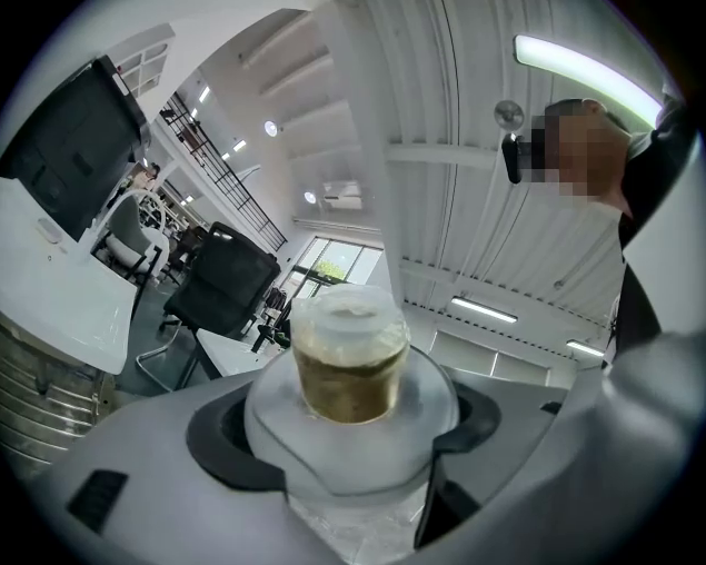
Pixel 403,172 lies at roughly 1.60 metres from the camera.
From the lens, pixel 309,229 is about 6.99 metres away.
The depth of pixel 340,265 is 6.00 metres.
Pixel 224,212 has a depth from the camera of 4.44 metres.
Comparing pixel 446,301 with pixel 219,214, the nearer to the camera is pixel 446,301.
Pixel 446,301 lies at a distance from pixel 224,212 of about 6.85 metres.
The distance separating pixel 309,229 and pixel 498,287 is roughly 6.79 metres.
